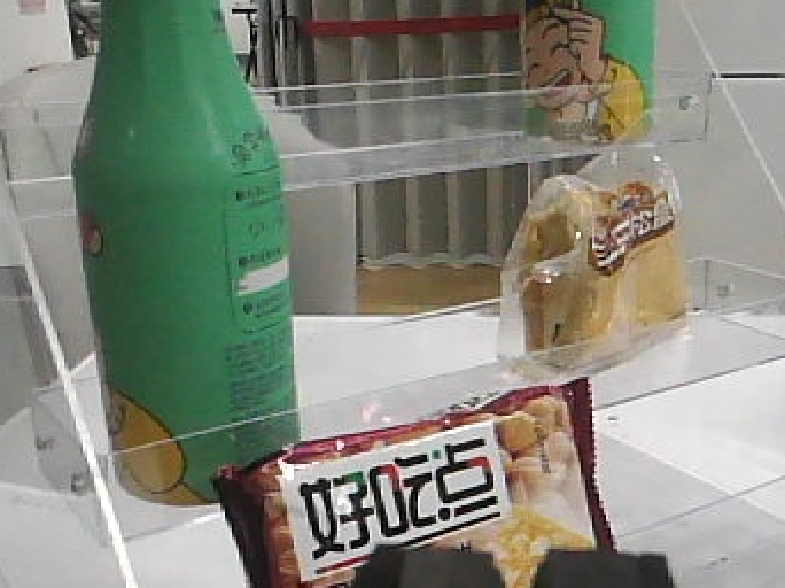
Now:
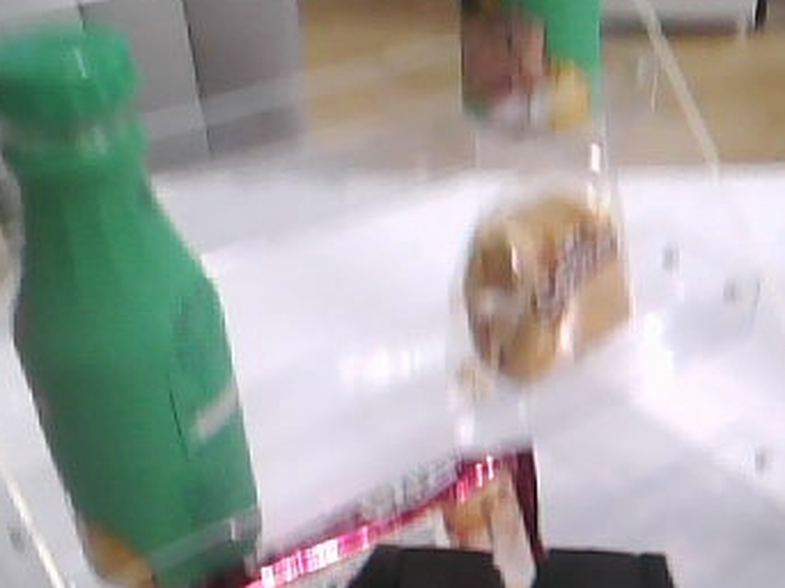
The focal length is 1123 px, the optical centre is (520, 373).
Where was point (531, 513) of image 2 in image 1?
[587, 450]
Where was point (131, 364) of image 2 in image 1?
[187, 181]
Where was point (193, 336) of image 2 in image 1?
[252, 170]
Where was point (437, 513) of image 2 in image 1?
[489, 422]
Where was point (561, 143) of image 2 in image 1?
[617, 151]
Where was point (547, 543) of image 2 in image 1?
hidden
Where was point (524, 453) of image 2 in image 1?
[581, 383]
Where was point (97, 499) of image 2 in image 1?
[132, 357]
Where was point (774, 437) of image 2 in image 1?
out of view
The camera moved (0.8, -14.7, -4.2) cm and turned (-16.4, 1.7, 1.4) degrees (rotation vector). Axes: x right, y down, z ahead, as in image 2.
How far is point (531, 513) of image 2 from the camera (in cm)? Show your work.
In image 1: (587, 450)
Lens distortion: small
Corrected for the turn = (587, 450) rotated by (16.4, -1.7, -1.4) degrees = (552, 123)
Shift in y = 123 - 513 = -390 px
Pixels from centre = 123 - 373 = -250 px
Depth = (focal length * move down - pixels from centre * move ahead) / shift = (1123 * (-14.7) - (-250) * (-4.2)) / (-390) = (-16508.1 - 1050) / (-390) = -17558.1 / (-390) = 45.0 cm
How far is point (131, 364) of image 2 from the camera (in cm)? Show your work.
In image 1: (187, 181)
Lens distortion: small
Corrected for the turn = (187, 181) rotated by (16.4, -1.7, -1.4) degrees = (107, -171)
Shift in y = -171 - 364 = -535 px
Pixels from centre = -171 - 373 = -544 px
Depth = (focal length * move down - pixels from centre * move ahead) / shift = (1123 * (-14.7) - (-544) * (-4.2)) / (-535) = (-16508.1 - 2284.8) / (-535) = -18792.9 / (-535) = 35.1 cm
